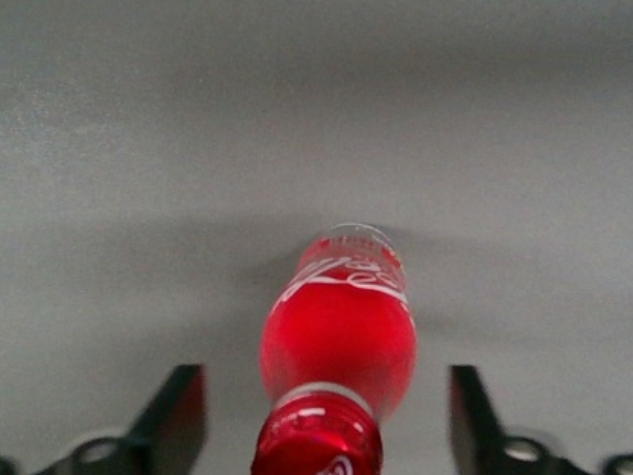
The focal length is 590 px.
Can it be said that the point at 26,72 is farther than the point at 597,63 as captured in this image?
Yes

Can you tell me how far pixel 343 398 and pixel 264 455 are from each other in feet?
0.066

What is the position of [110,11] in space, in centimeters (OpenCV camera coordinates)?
(-10.0, -11.0, 28.3)

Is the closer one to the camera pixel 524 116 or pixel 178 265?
pixel 524 116

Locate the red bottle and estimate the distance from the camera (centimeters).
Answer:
(337, 341), 16.0 centimeters

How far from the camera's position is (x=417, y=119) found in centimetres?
28.0

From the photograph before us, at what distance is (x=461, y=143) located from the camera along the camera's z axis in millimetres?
280

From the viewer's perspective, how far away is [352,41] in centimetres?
27.6

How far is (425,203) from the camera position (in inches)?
11.28

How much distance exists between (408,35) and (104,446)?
22.4cm

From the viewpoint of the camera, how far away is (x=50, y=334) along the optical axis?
1.033ft

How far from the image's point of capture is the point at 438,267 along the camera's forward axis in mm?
291

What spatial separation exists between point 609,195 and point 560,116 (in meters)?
0.046

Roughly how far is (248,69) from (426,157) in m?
0.097

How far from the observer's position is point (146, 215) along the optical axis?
300 millimetres

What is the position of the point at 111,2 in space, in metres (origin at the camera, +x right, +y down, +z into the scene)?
(-0.100, -0.115, 0.283)

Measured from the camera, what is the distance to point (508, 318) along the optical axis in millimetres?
293

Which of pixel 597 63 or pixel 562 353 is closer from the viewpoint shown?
pixel 597 63
